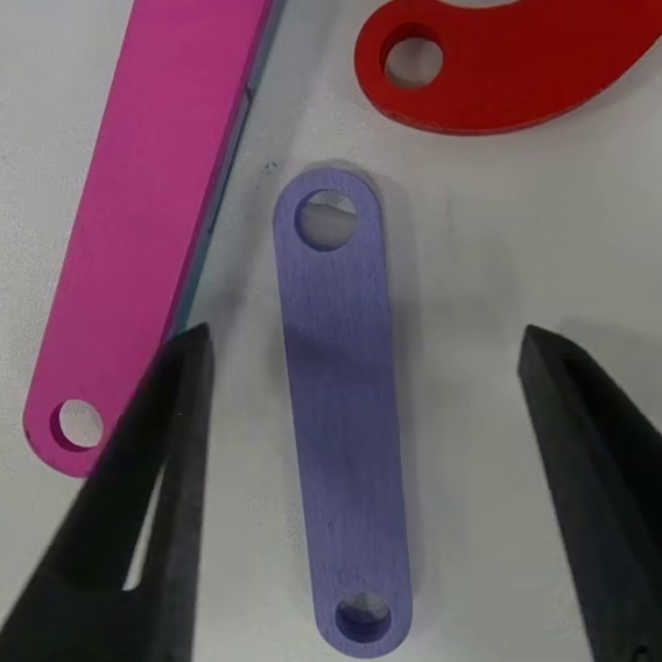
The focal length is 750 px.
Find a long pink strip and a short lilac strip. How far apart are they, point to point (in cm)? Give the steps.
Long pink strip: pixel (153, 219), depth ~ 12.3 cm
Short lilac strip: pixel (344, 417), depth ~ 13.4 cm
Difference in the image plane ~ 4.6 cm
Depth difference = 13.4 - 12.3 = 1.1 cm
Straight-line distance = sqrt(difference in the image plane**2 + depth difference**2) = sqrt(4.6**2 + 1.1**2) = 4.7 cm
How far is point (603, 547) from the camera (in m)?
0.086
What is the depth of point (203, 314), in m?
0.138
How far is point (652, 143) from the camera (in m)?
0.124
